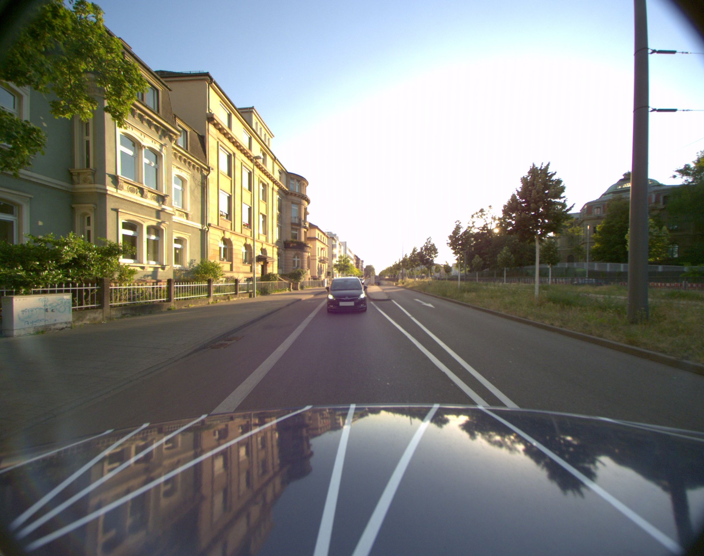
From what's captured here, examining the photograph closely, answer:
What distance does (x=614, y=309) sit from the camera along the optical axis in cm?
831

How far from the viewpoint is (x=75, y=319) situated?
725cm

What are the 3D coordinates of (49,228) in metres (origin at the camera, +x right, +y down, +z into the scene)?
(-11.70, -2.00, 9.51)

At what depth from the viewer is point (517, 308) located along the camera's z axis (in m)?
10.5

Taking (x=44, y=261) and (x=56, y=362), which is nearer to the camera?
(x=56, y=362)

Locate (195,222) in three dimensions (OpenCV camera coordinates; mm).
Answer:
(-11036, -4079, 17307)

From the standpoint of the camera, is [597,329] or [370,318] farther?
[370,318]

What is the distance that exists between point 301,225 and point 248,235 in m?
12.3

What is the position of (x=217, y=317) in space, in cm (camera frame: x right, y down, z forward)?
(-543, 149, 992)

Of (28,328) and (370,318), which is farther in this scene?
(370,318)

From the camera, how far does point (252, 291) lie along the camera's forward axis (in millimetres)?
17980

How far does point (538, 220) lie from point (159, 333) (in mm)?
14397

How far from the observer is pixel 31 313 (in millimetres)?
6109

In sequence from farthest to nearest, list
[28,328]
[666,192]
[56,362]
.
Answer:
[666,192] > [28,328] > [56,362]

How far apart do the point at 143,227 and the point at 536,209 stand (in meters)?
17.7

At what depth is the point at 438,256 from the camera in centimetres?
3017

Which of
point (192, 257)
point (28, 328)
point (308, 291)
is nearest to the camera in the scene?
point (28, 328)

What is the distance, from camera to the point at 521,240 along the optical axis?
442 inches

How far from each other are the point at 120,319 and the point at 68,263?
2790 millimetres

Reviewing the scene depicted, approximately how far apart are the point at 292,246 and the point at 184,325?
89.7 ft

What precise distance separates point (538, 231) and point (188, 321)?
14.4 meters

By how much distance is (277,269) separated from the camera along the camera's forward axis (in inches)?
1248

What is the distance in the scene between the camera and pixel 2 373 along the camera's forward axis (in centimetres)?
425
